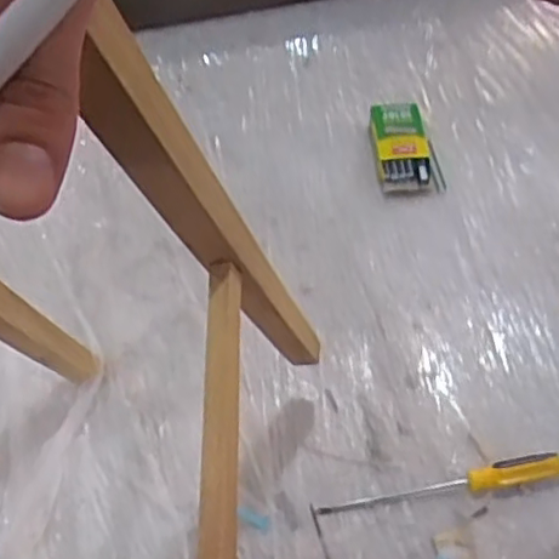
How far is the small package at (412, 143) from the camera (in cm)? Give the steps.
Opposite edges: (395, 103), (414, 193)
Actual span ≈ 13.7 cm
Apparent span = √((414 - 395)² + (193 - 103)²) = 92 px
Focal length ≈ 740 px
Depth = focal length · actual span / apparent span = 740 · 13.7 / 92 = 110.2 cm
